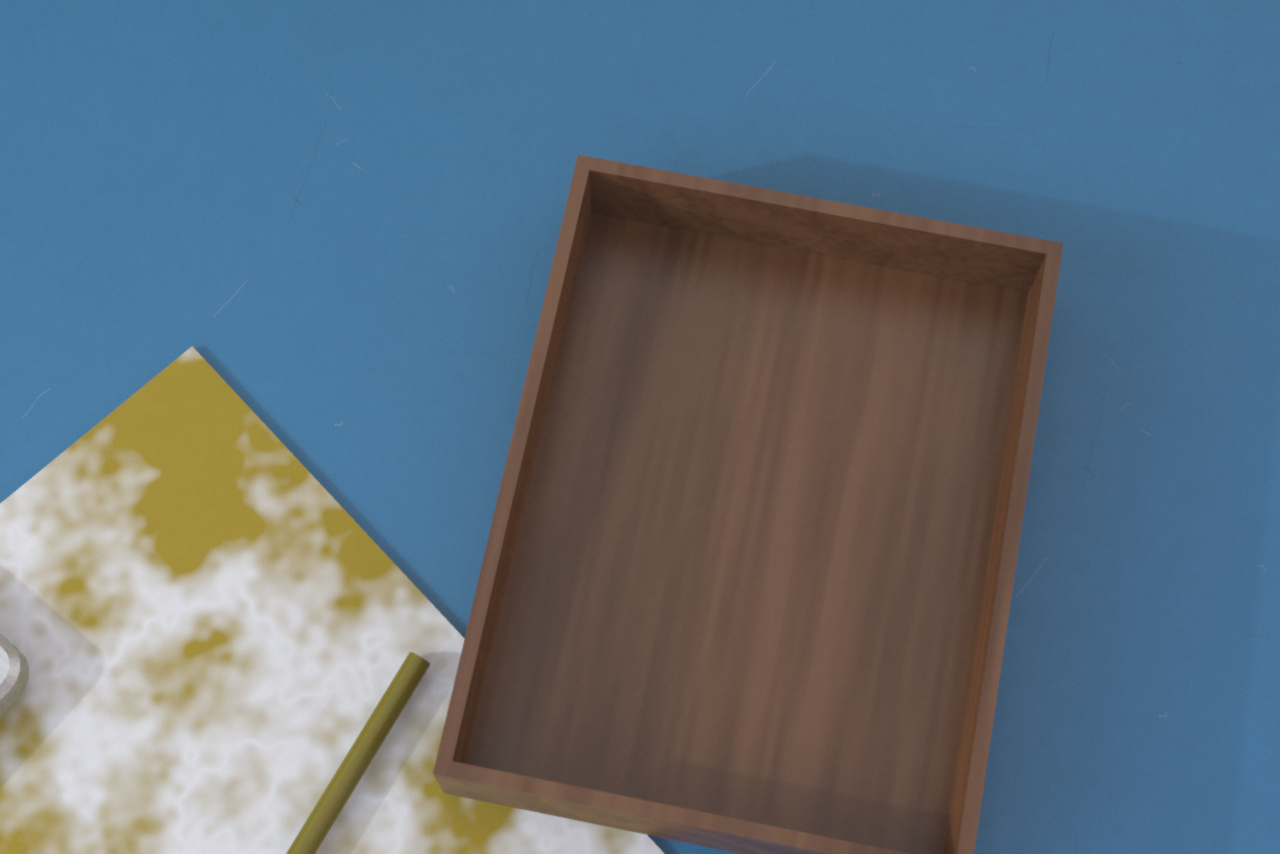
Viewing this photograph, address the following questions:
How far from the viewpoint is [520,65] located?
1.861 ft

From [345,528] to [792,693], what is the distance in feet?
0.395

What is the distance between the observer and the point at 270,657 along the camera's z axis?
1.678ft

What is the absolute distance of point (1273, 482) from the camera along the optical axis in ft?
1.733

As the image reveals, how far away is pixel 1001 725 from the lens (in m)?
0.508

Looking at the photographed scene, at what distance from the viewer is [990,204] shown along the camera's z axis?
554mm

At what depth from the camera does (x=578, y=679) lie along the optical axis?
507mm

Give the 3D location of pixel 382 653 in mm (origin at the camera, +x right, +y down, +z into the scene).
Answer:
(-64, 56, 512)

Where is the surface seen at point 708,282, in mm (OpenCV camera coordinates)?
(18, -38, 541)

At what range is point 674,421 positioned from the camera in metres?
0.528

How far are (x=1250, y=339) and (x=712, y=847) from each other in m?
0.195

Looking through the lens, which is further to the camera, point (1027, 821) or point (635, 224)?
point (635, 224)

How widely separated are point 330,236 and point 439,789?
0.498ft

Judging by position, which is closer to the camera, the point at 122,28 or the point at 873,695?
the point at 873,695

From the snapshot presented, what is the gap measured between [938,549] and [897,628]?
2.3cm

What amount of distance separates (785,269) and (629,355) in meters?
0.048

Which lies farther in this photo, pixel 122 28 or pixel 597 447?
pixel 122 28

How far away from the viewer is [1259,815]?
0.501 metres

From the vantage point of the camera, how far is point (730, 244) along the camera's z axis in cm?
54.5

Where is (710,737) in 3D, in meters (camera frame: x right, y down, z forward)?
(0.017, 0.076, 0.502)

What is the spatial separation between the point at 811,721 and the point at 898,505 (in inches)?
2.36
